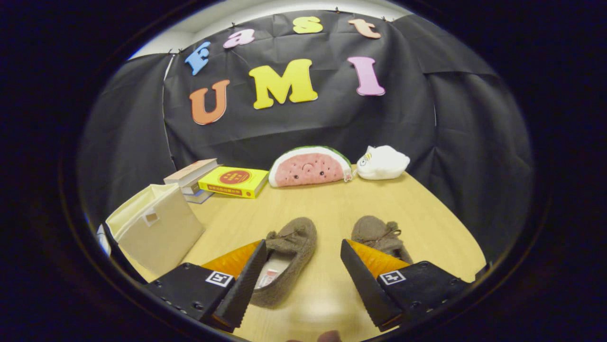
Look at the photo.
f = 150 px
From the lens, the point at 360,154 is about 83.7 cm away.
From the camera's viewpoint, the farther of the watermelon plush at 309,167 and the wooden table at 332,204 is the watermelon plush.
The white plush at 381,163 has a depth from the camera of 49.1 cm.
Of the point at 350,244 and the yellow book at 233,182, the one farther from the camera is the yellow book at 233,182.
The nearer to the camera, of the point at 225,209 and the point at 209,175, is the point at 225,209.
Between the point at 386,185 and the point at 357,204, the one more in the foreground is the point at 357,204.
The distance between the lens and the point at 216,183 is 51.3 cm.
